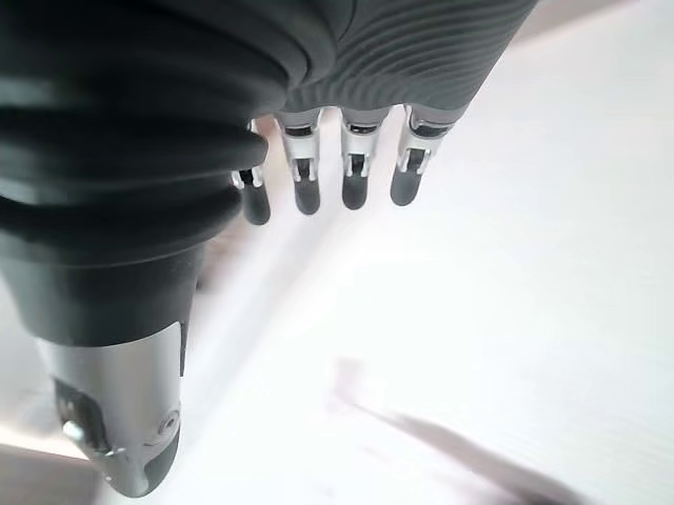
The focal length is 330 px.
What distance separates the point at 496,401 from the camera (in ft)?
1.019

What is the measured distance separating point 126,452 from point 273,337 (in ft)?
1.933

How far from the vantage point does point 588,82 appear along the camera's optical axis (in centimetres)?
38.5

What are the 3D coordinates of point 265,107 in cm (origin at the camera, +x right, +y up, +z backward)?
(-0.9, 2.7, -5.8)

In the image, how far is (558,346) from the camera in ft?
0.961

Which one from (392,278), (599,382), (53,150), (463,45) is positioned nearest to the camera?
(53,150)

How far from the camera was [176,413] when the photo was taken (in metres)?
0.078

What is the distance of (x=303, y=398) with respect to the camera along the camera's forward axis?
50.1 cm

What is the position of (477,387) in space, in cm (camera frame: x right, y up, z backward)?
(15.3, -11.8, -32.7)

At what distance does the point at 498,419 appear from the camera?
0.304m

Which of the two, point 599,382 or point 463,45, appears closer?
point 463,45

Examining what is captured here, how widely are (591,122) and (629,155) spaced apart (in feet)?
0.214

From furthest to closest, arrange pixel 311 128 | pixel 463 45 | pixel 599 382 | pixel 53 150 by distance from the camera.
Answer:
pixel 599 382 > pixel 311 128 > pixel 463 45 > pixel 53 150

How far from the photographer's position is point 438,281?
409mm

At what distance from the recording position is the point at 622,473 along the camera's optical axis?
0.773 ft

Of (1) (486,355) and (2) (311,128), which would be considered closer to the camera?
(2) (311,128)

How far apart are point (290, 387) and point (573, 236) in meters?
0.424

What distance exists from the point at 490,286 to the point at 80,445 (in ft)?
1.223

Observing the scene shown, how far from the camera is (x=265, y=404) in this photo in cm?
56.7

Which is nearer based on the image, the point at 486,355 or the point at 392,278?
the point at 486,355

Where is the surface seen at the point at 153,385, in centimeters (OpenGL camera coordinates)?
(-3.3, -2.3, -6.6)

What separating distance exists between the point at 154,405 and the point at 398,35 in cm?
8.5

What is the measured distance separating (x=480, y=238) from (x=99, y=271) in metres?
0.409
